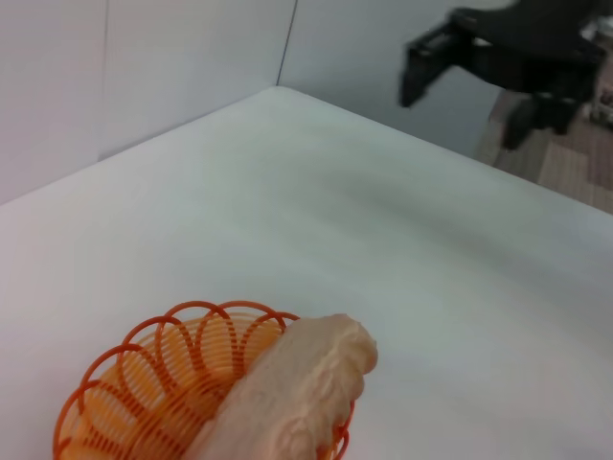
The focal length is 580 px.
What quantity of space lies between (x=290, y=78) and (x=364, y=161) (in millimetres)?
245

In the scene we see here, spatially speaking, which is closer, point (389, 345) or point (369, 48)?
point (389, 345)

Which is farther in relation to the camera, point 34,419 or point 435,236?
point 435,236

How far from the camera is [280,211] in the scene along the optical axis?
0.555m

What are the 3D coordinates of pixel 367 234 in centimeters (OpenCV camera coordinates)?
(6.4, 0.2, 55.8)

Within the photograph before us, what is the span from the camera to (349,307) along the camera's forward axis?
45.9 centimetres

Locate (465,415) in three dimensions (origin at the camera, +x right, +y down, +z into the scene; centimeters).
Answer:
(11.1, 12.3, 39.4)

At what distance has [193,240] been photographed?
0.484 meters

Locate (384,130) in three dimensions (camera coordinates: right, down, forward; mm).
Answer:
(115, -139, 796)

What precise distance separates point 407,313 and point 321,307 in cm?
7.3

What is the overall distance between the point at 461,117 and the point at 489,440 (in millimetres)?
568

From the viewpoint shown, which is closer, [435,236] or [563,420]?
[563,420]

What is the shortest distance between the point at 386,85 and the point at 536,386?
530 millimetres

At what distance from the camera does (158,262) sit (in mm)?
450

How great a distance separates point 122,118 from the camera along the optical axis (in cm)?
54.5

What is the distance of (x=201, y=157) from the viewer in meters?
0.606

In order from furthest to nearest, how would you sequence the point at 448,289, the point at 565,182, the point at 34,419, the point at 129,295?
the point at 565,182, the point at 448,289, the point at 129,295, the point at 34,419

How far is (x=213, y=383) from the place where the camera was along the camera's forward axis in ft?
1.125

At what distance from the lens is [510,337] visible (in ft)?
1.564

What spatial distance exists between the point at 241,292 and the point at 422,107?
0.521 metres

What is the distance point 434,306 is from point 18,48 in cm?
36.7

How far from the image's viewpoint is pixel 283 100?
800 millimetres

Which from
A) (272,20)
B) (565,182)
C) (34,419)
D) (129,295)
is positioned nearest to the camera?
(34,419)
